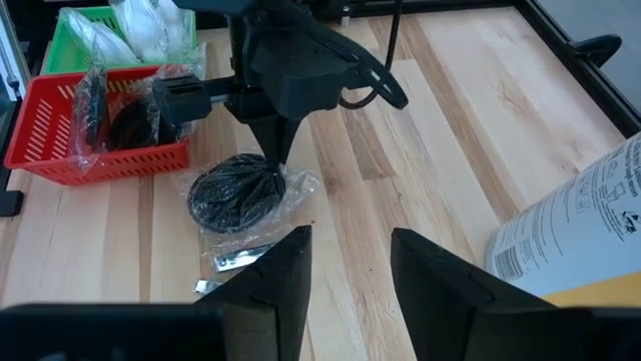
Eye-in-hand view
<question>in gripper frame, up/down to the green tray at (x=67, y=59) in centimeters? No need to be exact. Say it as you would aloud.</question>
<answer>up by six centimetres</answer>
